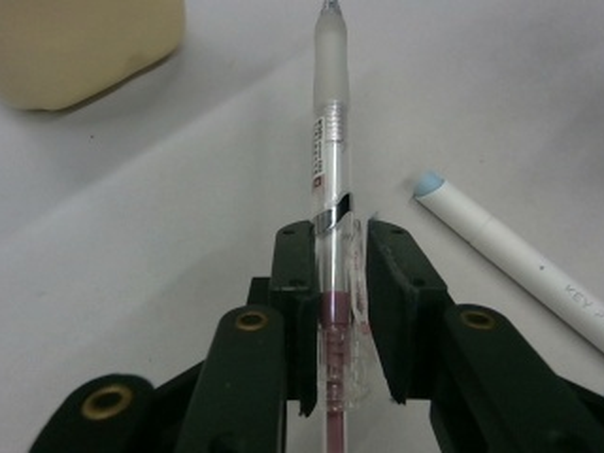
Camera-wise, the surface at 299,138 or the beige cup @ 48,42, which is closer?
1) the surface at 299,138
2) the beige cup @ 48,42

2

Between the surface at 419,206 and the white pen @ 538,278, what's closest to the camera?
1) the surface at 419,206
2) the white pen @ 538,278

2

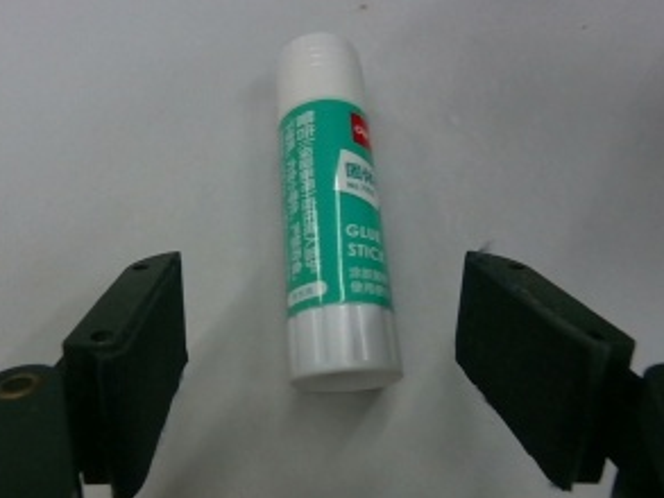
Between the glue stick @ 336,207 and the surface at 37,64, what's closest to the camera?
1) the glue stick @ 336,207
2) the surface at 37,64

1

